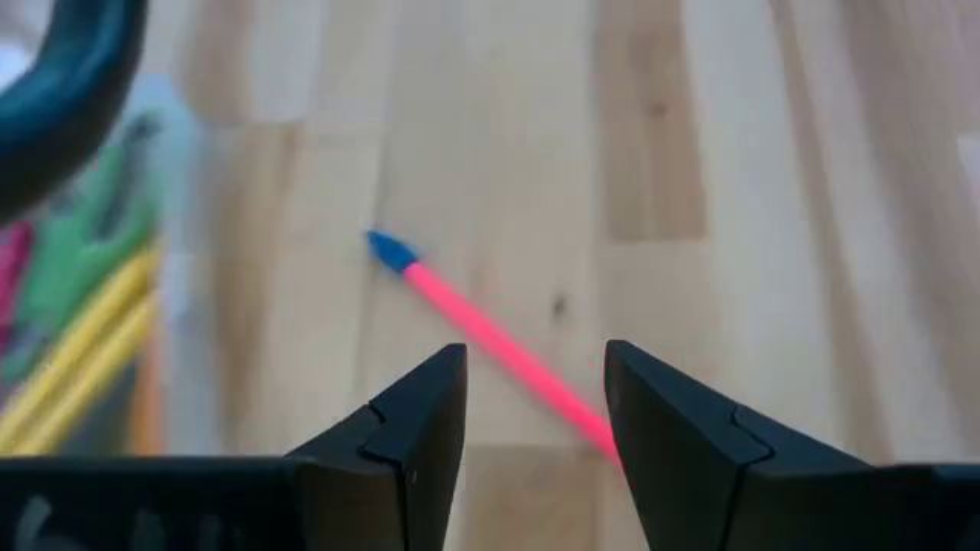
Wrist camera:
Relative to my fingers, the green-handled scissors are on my left.
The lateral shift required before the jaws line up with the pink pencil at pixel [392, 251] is 49 millimeters left.
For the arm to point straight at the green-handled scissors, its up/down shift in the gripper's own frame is 12 millimeters up.
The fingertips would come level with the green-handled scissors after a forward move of 99 millimeters.
